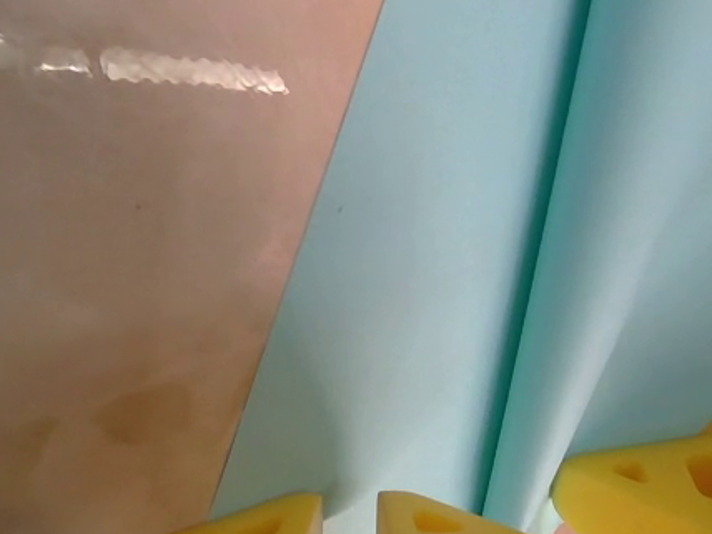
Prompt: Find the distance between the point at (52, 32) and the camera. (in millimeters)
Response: The estimated depth of the point at (52, 32) from the camera is 47 millimeters.

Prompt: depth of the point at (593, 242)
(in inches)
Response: The point at (593, 242) is at a depth of 4.0 inches.

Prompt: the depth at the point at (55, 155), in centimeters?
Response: The camera is separated from the point at (55, 155) by 5.1 centimeters.

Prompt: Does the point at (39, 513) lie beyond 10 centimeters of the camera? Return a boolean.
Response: False

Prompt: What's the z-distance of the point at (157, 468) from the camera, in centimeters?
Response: The distance from the camera to the point at (157, 468) is 6.9 centimeters.

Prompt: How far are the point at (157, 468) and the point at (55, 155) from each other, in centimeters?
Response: The vector from the point at (157, 468) to the point at (55, 155) has a length of 3.5 centimeters.

